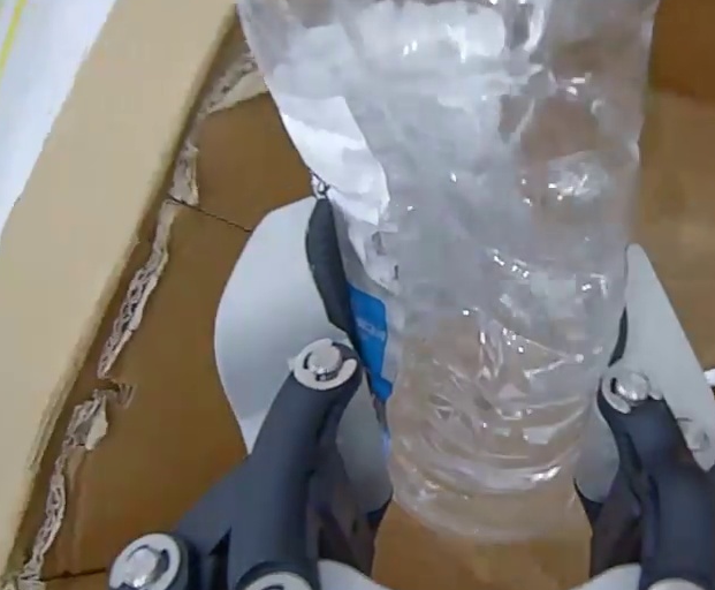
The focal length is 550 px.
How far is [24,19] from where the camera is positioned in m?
2.404

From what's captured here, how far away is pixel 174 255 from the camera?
0.707 feet

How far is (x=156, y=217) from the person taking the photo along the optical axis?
20.9 cm

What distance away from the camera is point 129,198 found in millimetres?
214

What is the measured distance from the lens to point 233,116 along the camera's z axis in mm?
214

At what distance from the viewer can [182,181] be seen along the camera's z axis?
0.210 meters

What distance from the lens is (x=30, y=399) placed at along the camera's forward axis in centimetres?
22.2

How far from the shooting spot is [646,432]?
69 millimetres
